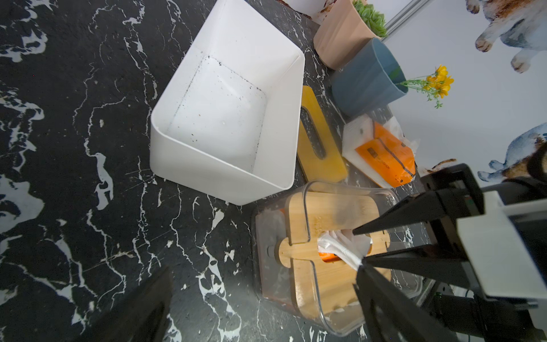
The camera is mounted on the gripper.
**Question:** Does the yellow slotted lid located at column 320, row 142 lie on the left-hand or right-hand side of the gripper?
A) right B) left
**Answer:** A

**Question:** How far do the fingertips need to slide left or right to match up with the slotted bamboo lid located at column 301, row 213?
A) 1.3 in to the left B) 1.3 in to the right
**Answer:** B

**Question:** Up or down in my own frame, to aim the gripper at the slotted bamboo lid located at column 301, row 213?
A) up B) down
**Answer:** B

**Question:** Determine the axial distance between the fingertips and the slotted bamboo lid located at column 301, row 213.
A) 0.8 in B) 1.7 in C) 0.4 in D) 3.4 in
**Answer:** D

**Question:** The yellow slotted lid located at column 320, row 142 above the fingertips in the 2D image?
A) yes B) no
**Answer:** A

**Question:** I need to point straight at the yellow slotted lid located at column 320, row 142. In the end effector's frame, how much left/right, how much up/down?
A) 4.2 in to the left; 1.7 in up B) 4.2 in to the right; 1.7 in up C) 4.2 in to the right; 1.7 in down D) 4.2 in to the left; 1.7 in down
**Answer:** C

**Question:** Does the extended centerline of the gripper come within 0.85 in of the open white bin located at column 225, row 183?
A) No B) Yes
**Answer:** A

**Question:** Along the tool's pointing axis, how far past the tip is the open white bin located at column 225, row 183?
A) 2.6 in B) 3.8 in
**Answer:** B

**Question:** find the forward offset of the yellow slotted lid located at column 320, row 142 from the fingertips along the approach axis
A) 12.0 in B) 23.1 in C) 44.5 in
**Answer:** A

